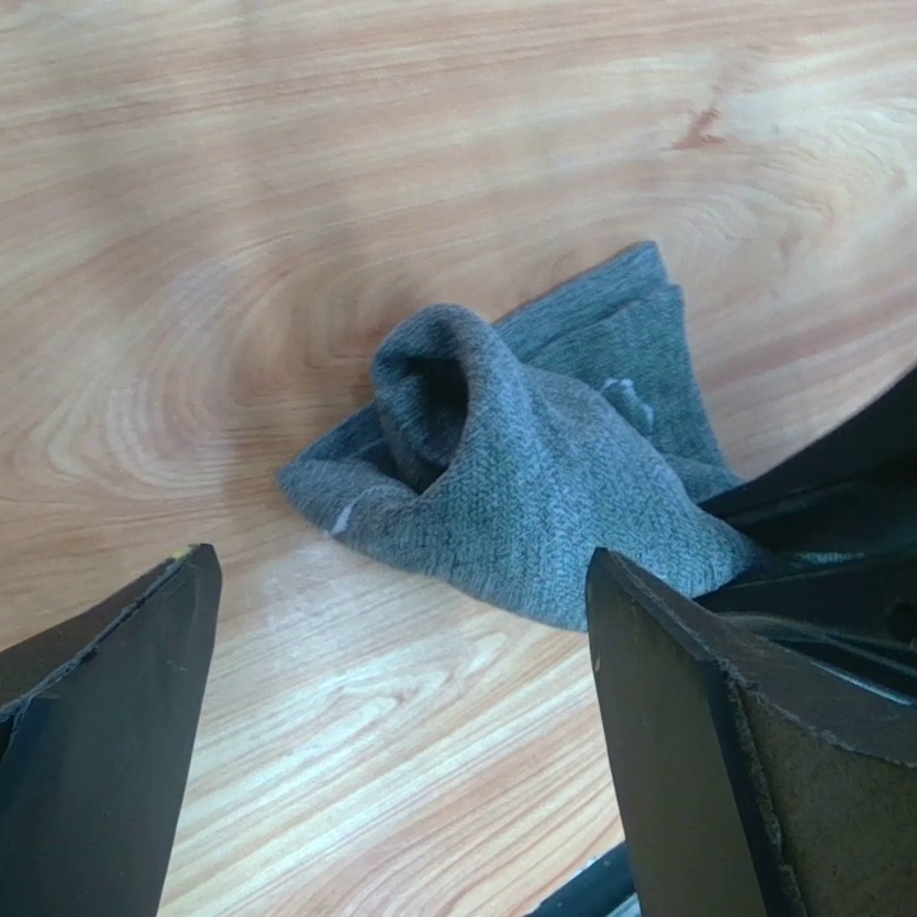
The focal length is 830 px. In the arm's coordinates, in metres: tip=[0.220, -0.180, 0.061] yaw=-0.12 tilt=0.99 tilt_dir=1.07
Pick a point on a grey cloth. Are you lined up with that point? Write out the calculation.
Grey cloth: at (527, 454)
Going straight down, the gripper lands at: (291, 548)
Error right in the picture ≈ 0.029 m
Error up in the picture ≈ 0.023 m
Picture right, in the arm's axes = (cos(yaw), sin(yaw)) = (cos(-0.12), sin(-0.12)) = (0.993, -0.120)
Picture up, in the arm's axes = (-sin(yaw), cos(yaw)) = (0.120, 0.993)
Move = error right × picture right + error up × picture up = 0.029 × (0.993, -0.120) + 0.023 × (0.120, 0.993) = (0.032, 0.019) m
Target = tip + move = (0.220, -0.180) + (0.032, 0.019) = (0.252, -0.161) m
Length of the move = √(0.032² + 0.019²) = 0.037 m
Lined up (within 0.02 m)? 0.037 ≥ 0.02, so no
